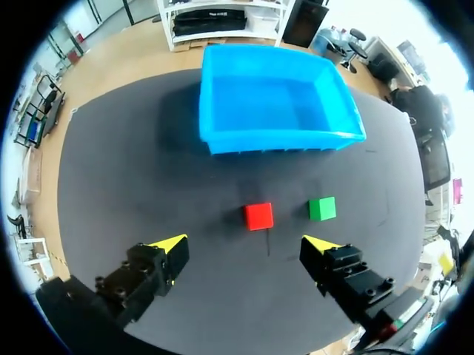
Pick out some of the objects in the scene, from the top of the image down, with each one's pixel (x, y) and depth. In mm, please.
1. blue plastic bin: [253, 97], 231 mm
2. green cube: [324, 208], 190 mm
3. red cube: [258, 217], 181 mm

